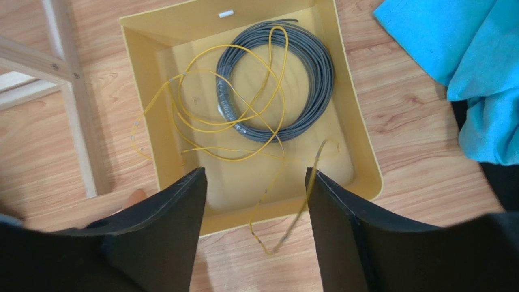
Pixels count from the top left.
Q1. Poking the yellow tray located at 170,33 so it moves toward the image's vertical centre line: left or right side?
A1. left

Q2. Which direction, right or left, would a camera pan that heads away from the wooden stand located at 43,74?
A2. right

